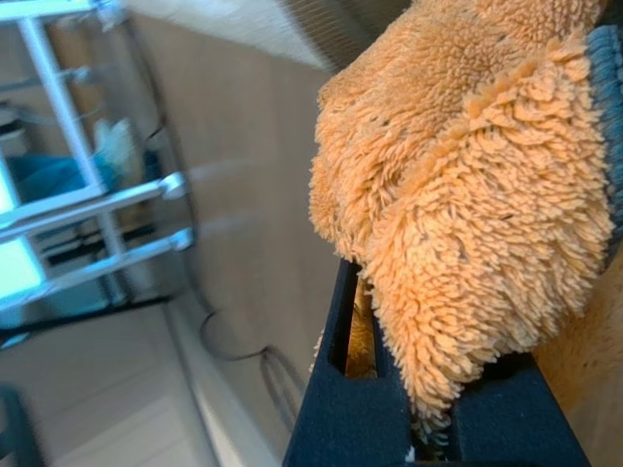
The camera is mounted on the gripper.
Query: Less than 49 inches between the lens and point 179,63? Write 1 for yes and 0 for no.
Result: 1
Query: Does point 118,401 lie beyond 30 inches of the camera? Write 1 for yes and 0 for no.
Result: 1
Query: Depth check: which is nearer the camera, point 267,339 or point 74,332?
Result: point 267,339
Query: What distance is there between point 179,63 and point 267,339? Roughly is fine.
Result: roughly 20 inches
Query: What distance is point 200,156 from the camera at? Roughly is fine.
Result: roughly 36 inches
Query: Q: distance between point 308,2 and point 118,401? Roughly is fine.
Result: roughly 88 inches
